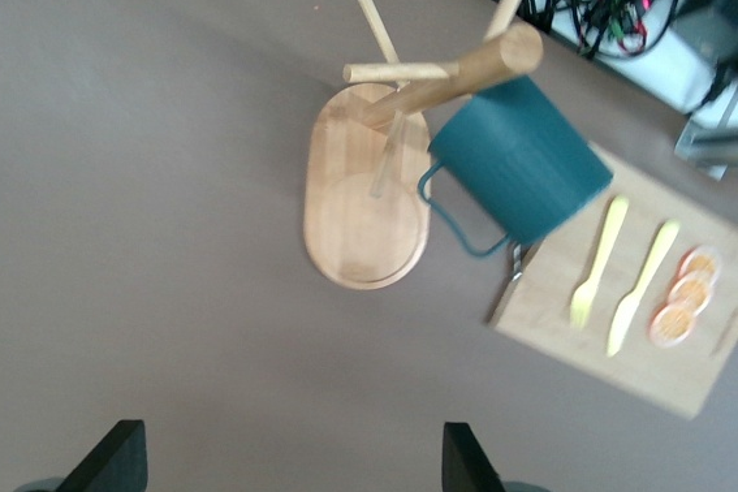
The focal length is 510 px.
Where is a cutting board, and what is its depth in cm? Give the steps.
Location: (676, 378)
Opposite edges: (590, 373), (686, 197)
Apparent size = sqrt((686 - 590)^2 + (373 - 197)^2) = 200 px
Real size: about 24.7 cm
Distance = focal length * real size / apparent size = 510 * 24.7 / 200 = 63.0 cm
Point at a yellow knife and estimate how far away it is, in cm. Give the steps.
Location: (667, 234)
Opposite edges: (606, 352), (672, 220)
Apparent size = sqrt((672 - 606)^2 + (352 - 220)^2) = 148 px
Real size: about 17.8 cm
Distance = focal length * real size / apparent size = 510 * 17.8 / 148 = 61.3 cm
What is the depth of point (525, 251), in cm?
59.5
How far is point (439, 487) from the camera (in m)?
0.627
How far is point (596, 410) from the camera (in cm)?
65.3
